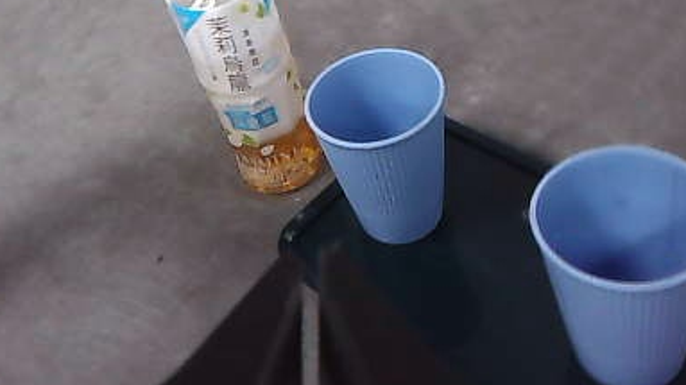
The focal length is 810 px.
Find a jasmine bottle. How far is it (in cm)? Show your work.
Position in the image: (239, 59)
Edges: (195, 71), (284, 33)
Size in pixels = sqrt((284 - 195)^2 + (71 - 33)^2) = 97 px
Real size ≈ 6.2 cm
Distance = focal length * real size / size in pixels = 810 * 6.2 / 97 = 51.8 cm
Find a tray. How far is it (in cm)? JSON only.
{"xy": [507, 371], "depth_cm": 44.0}
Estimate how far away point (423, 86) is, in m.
0.49
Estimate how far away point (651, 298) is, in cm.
34.9
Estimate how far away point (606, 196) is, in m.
0.41
